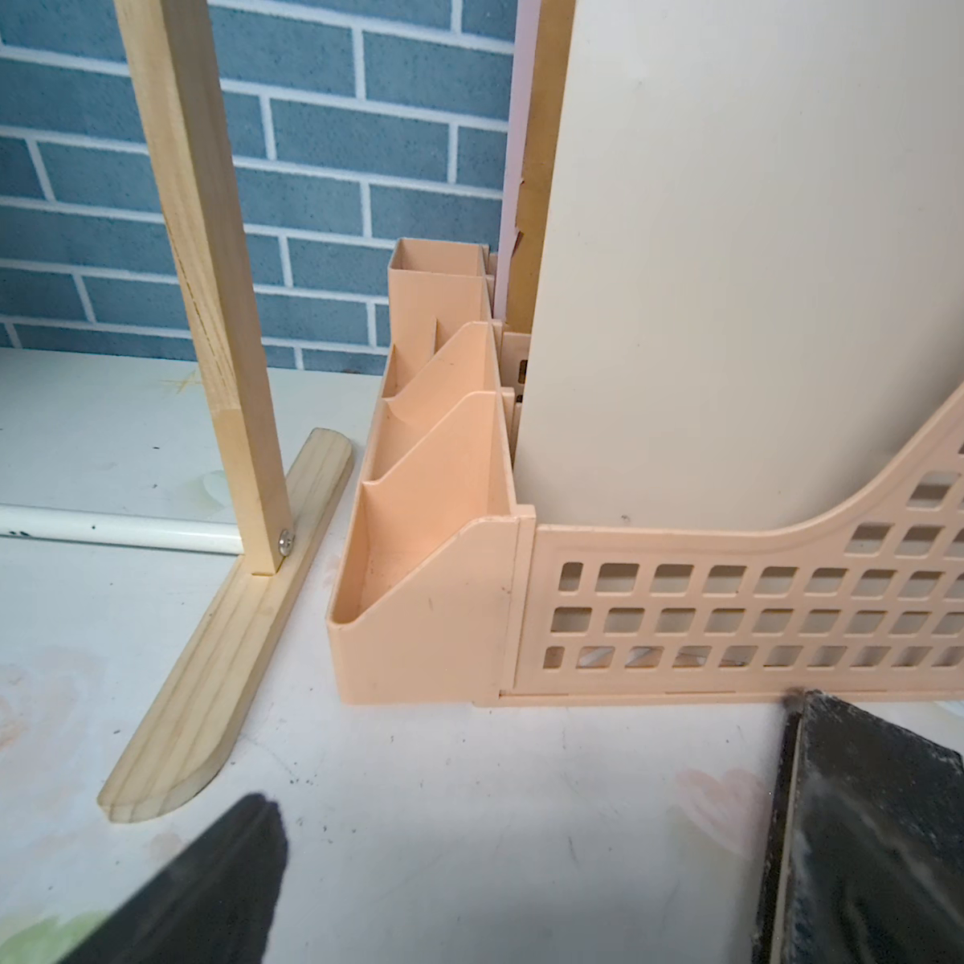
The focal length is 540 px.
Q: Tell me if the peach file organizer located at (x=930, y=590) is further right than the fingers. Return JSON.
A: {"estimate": true}
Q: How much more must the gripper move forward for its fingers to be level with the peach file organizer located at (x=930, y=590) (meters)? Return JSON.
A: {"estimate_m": 0.119}
